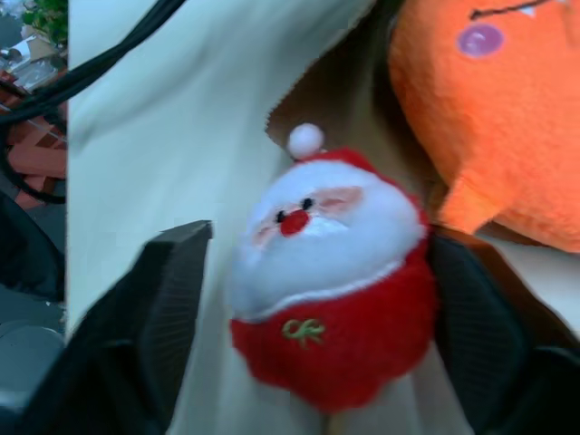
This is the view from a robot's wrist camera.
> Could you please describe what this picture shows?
A red and white Santa plush sits between two dark gripper fingers on a pale surface, with an orange plush toy at the upper right and black cables at the upper left.
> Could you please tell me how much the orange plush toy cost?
I'm sorry, but the photo doesn't show what the orange plush toy cost.
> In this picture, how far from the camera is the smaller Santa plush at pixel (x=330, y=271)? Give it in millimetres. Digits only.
83
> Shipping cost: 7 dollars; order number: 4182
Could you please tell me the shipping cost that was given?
The shipping cost given is 7 dollars.
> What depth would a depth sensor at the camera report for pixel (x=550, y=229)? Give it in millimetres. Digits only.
86
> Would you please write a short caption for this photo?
A robot gripper reaches around a round Santa plush beside an orange soft toy.
